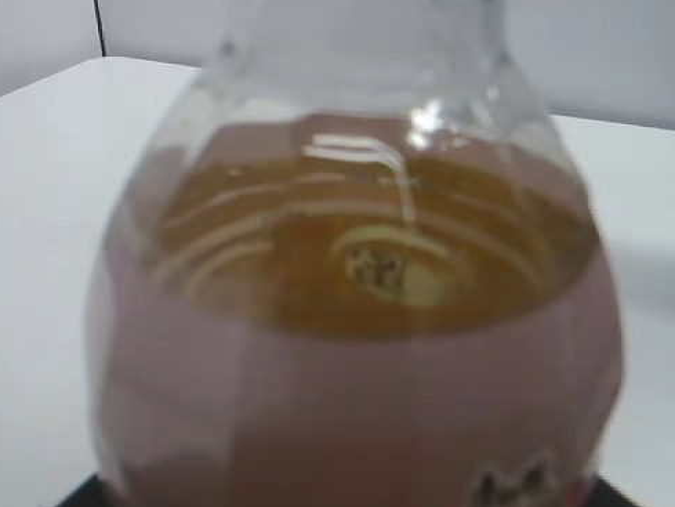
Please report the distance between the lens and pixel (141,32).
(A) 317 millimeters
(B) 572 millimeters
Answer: (B) 572 millimeters
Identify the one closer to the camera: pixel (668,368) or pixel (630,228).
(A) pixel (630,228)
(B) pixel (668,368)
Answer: (B) pixel (668,368)
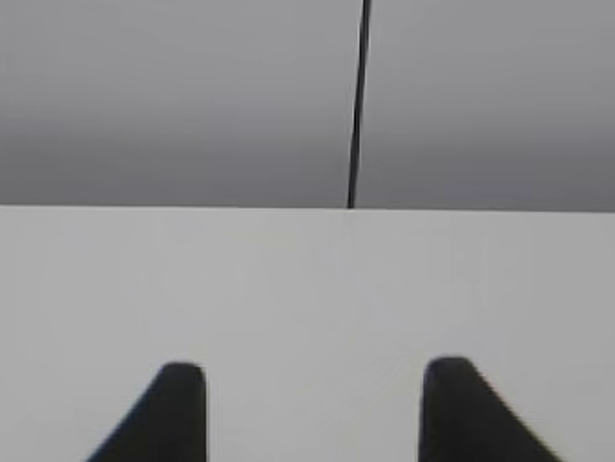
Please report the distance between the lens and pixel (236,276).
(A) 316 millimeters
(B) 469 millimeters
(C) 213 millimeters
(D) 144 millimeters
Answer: (B) 469 millimeters
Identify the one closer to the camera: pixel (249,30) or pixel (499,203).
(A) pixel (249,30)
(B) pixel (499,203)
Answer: (A) pixel (249,30)
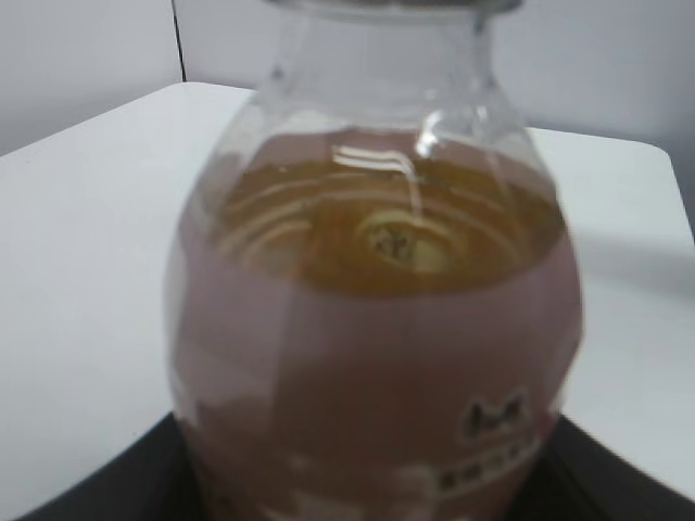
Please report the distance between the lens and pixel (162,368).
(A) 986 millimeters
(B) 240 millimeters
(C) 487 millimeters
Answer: (B) 240 millimeters
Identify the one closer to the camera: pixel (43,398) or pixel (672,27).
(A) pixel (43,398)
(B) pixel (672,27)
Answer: (A) pixel (43,398)
